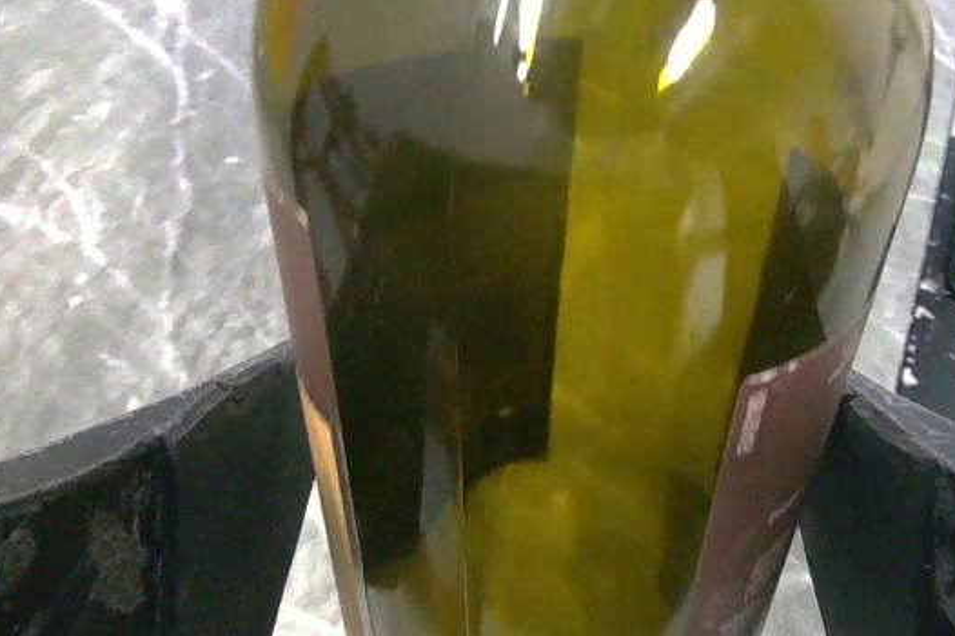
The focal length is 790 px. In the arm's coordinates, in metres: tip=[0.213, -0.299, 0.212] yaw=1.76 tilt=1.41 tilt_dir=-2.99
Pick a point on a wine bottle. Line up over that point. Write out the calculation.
Wine bottle: at (594, 20)
Going straight down, the gripper lands at: (552, 355)
Gap right in the image ≈ -0.010 m (measured in the arm's xy plane; from this camera angle, the point appears right of the landing spot)
Gap up in the image ≈ -0.004 m
Image right, in the arm's axes = (cos(yaw), sin(yaw)) = (cos(1.76), sin(1.76)) = (-0.188, 0.982)
Image up, in the arm's axes = (-sin(yaw), cos(yaw)) = (-0.982, -0.188)
Move = gap right × image right + gap up × image up = -0.010 × (-0.188, 0.982) + (-0.004) × (-0.982, -0.188) = (0.006, -0.009) m
Target = tip + move = (0.213, -0.299) + (0.006, -0.009) = (0.219, -0.308) m
Length of the move = √(0.006² + (-0.009)²) = 0.011 m
Lined up before the move (within 0.02 m)? 0.011 < 0.02, so yes
